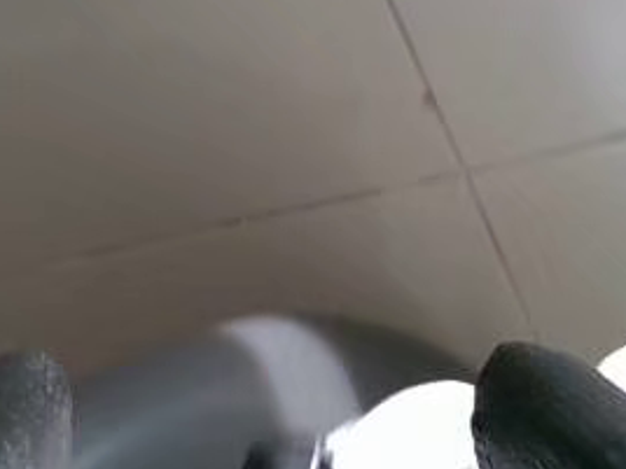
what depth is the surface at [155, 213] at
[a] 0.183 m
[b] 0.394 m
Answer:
b
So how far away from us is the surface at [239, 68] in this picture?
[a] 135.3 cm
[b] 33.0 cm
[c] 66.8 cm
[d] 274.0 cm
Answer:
b
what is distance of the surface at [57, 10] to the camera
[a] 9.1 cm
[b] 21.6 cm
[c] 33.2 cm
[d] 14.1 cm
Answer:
c
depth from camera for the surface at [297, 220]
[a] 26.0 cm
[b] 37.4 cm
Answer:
b
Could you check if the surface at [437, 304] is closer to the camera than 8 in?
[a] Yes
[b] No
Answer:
b
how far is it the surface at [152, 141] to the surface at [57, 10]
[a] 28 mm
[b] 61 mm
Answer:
b
